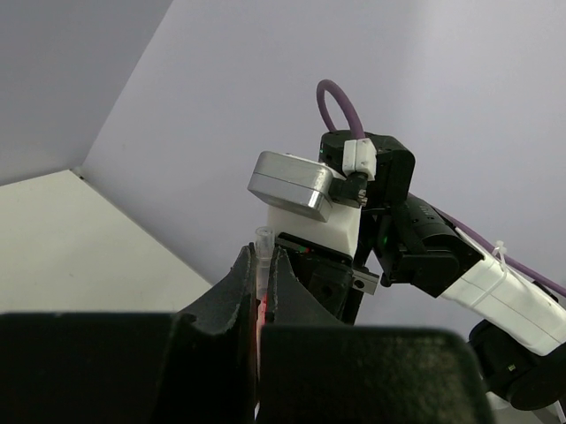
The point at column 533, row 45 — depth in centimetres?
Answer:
57.3 centimeters
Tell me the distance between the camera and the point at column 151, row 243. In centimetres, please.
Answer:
74.8 centimeters
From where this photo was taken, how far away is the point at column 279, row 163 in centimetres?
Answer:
18.5 centimeters
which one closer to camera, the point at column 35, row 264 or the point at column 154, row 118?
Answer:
the point at column 35, row 264
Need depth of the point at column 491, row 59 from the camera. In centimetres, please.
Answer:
59.0 centimeters
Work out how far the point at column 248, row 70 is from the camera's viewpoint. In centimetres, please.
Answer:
67.2 centimeters
